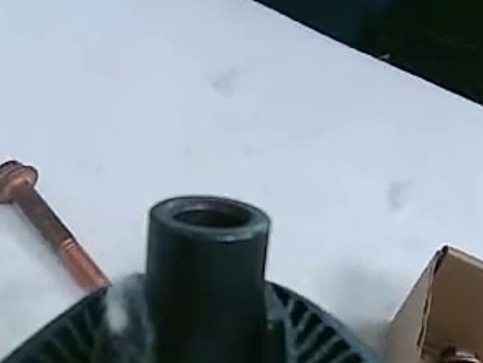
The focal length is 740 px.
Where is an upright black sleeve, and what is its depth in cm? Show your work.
Pixel: (205, 280)
Edge pixels: (146, 318), (267, 325)
Apparent span = √((267 − 146)² + (325 − 318)²) = 121 px
True span ≈ 2.0 cm
Distance from the camera = focal length × true span / apparent span = 740 × 2.0 / 121 = 12.2 cm
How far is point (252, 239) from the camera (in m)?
0.117
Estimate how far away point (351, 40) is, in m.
0.600
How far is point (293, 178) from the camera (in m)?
0.391
